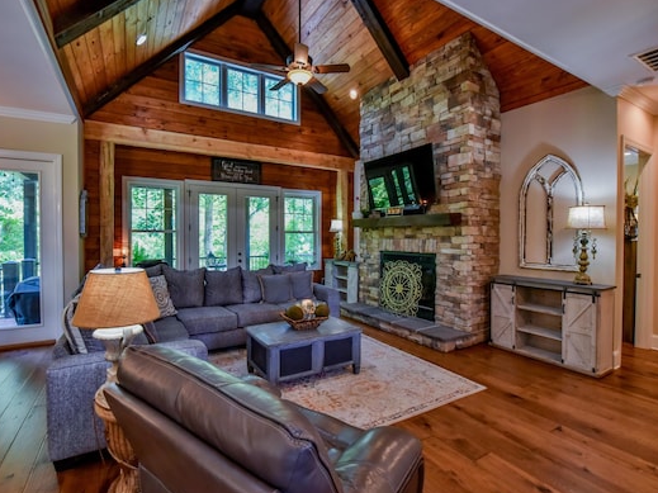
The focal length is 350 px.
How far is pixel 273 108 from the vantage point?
22.0ft

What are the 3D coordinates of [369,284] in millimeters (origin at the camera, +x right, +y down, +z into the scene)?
(658, 630, 5978)

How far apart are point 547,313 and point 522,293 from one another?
366 millimetres

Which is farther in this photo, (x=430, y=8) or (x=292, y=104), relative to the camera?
(x=292, y=104)

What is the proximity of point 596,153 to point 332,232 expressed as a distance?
4.76 metres

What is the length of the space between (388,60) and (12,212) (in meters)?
5.29

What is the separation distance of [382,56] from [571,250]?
371cm

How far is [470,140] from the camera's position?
4452 mm

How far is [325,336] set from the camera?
10.7ft

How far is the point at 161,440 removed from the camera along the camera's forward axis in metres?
1.00

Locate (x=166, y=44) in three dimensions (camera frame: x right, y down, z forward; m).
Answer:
(-2.44, -3.03, 5.14)

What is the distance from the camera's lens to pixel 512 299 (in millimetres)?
4301

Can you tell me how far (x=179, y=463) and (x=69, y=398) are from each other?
1.48m

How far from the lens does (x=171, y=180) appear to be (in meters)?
5.81

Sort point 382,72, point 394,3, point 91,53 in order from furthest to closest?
point 382,72 > point 394,3 > point 91,53

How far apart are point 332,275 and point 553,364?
406 cm

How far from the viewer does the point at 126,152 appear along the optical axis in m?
5.45

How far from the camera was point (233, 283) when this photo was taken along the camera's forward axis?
4504 mm

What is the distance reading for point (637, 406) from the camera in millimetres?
3032

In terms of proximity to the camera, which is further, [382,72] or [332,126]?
[332,126]

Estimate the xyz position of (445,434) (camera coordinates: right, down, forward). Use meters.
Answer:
(0.80, 1.30, 2.52)

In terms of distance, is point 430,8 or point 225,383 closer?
point 225,383

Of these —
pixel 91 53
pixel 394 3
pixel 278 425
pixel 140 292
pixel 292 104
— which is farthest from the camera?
pixel 292 104
